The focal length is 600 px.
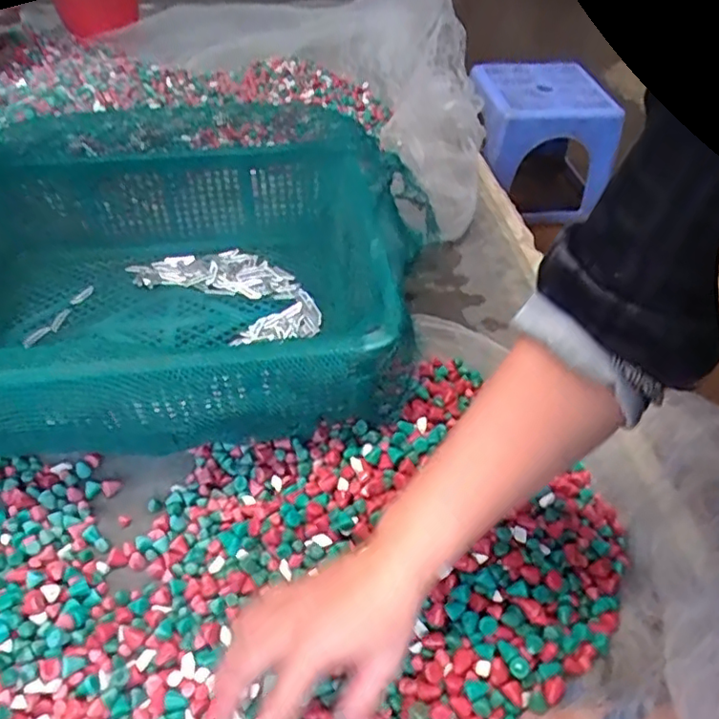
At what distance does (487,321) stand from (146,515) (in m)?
0.45

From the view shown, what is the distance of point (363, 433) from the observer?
0.58 m

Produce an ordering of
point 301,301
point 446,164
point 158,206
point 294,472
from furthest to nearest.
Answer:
point 446,164
point 158,206
point 301,301
point 294,472

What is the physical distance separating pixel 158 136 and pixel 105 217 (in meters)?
0.26

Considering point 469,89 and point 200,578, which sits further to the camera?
point 469,89

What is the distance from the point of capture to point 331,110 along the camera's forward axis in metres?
1.14

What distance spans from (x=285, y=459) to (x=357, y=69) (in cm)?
100.2

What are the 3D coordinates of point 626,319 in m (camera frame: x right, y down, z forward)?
(0.149, -0.022, 0.336)

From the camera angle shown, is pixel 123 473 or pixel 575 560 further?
pixel 123 473

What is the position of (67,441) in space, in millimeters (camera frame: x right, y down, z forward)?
(-246, 69, 503)

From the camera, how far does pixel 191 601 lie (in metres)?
0.49

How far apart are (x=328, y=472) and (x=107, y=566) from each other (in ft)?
0.67

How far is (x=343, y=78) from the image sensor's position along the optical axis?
4.122 feet

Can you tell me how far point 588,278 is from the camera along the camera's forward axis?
339 millimetres

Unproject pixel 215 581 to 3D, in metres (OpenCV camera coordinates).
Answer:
(-0.118, 0.181, 0.490)

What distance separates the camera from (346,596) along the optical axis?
370 mm

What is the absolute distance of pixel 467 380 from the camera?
0.66 metres

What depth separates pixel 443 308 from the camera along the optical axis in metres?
0.77

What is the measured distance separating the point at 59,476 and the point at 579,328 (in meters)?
0.49

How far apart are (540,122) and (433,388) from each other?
669mm

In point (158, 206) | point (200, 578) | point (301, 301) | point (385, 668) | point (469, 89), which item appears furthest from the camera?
point (469, 89)

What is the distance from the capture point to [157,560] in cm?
51.3

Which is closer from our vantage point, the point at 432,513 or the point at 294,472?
the point at 432,513
